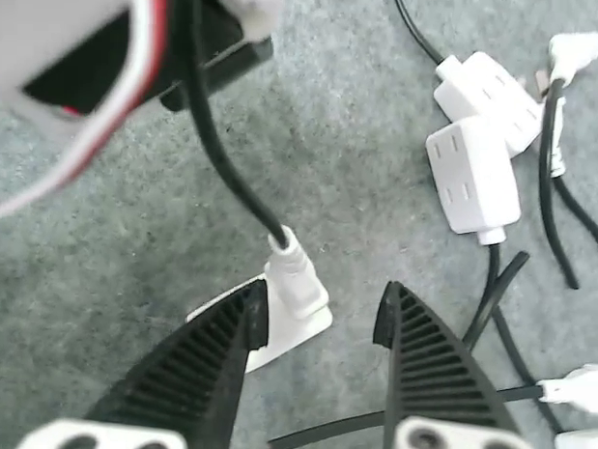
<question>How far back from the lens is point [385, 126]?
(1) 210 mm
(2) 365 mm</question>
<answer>1</answer>
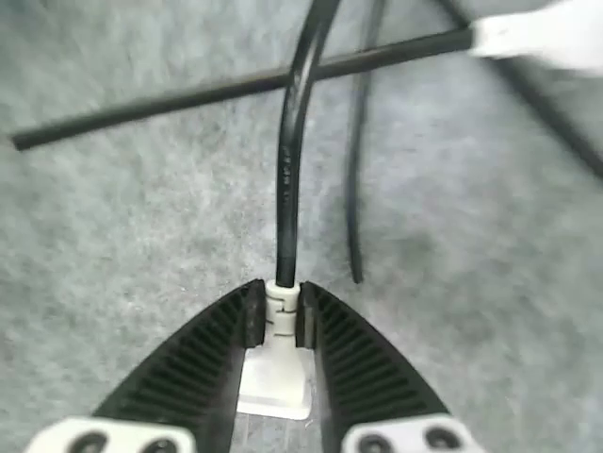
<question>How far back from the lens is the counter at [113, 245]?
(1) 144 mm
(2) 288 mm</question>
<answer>1</answer>
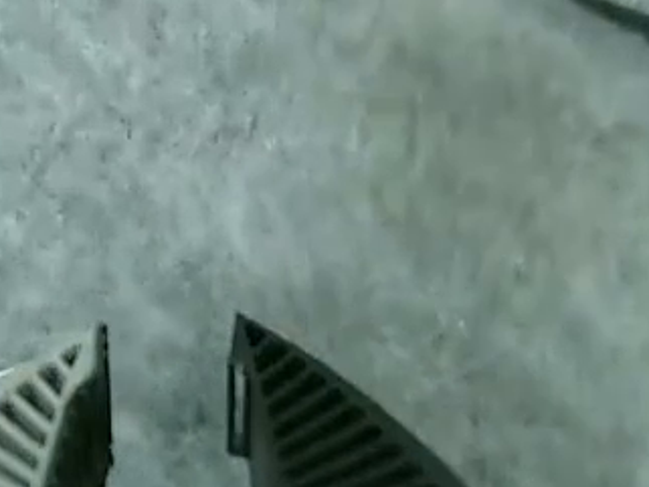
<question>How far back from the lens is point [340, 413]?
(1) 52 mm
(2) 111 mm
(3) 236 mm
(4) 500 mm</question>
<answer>2</answer>
